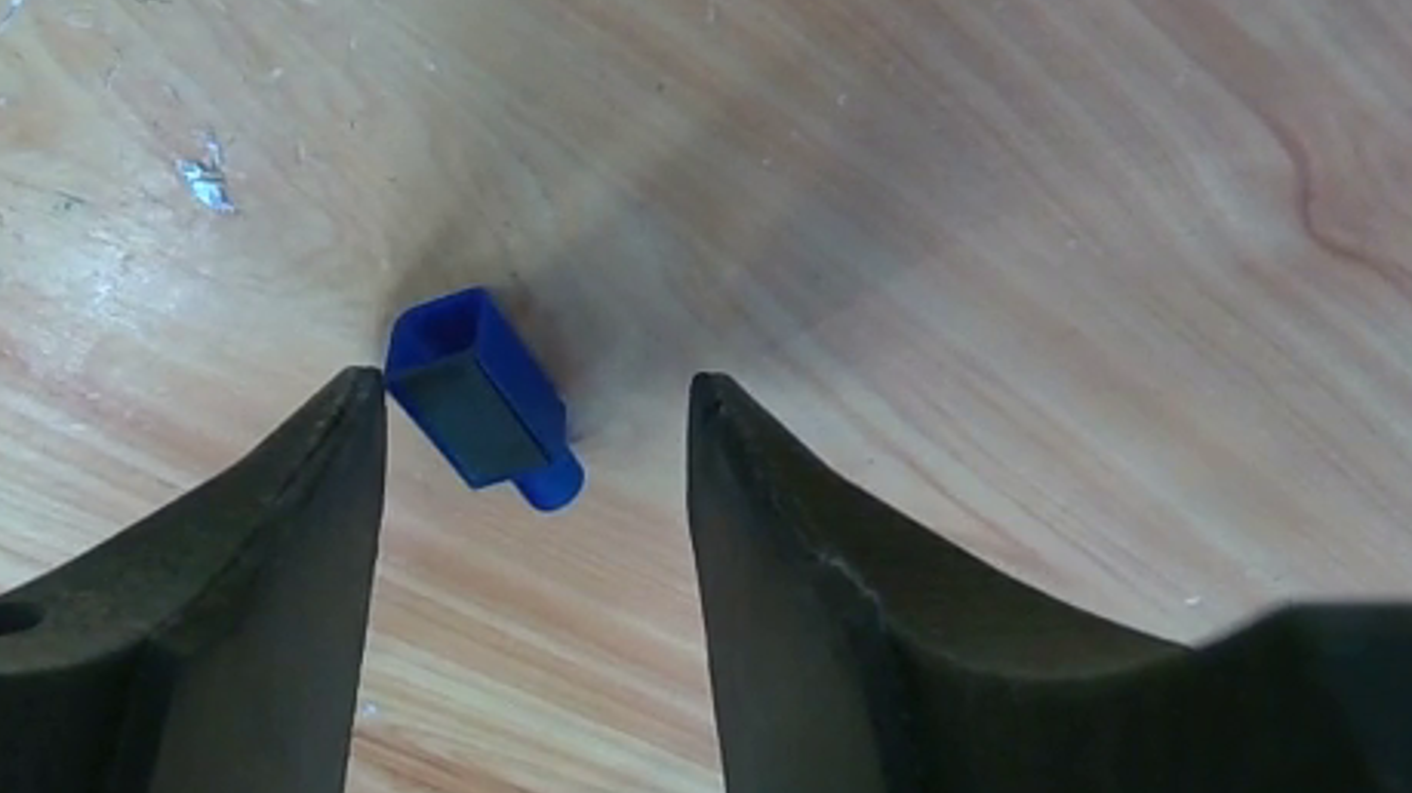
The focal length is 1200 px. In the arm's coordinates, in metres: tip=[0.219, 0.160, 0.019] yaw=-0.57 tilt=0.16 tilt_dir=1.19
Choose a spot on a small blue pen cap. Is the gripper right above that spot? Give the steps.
Small blue pen cap: pixel (462, 370)
Spot straight below the gripper: (493, 395)
Gap right in the picture ≈ -0.003 m
Gap up in the picture ≈ 0.011 m
Picture right, in the arm's axes = (cos(yaw), sin(yaw)) = (cos(-0.57), sin(-0.57)) = (0.842, -0.540)
Picture up, in the arm's axes = (-sin(yaw), cos(yaw)) = (0.540, 0.842)
Move = gap right * picture right + gap up * picture up = -0.003 * (0.842, -0.540) + 0.011 * (0.540, 0.842) = (0.003, 0.011) m
Target = tip + move = (0.219, 0.160) + (0.003, 0.011) = (0.222, 0.171) m
Distance to move = sqrt(0.003^2 + 0.011^2) = 0.011 m
Lined up (within 0.02 m)? 0.011 < 0.02, so yes
